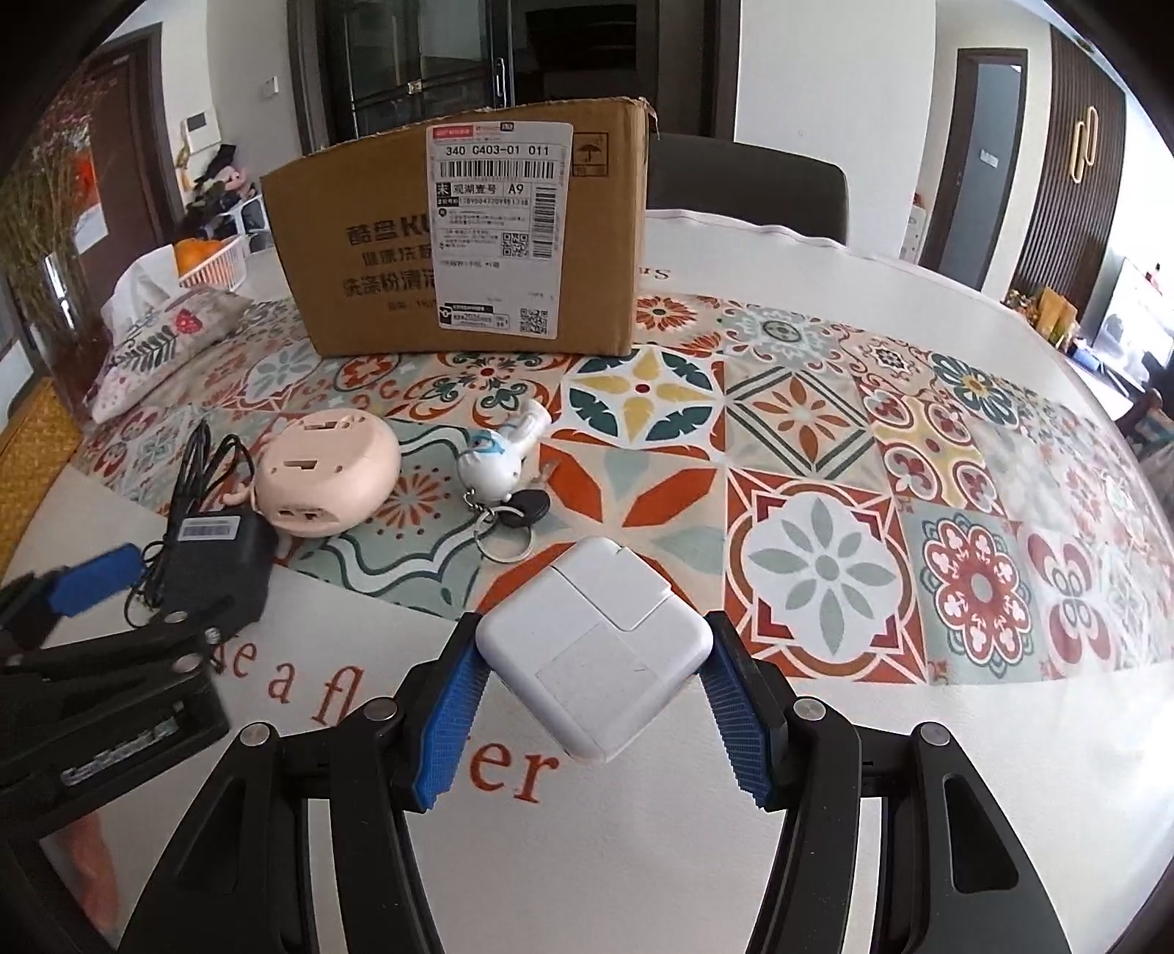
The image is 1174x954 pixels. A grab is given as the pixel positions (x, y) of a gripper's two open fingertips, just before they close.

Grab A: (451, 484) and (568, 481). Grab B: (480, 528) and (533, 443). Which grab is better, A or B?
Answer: A

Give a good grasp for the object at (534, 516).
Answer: [[445, 476], [565, 469]]

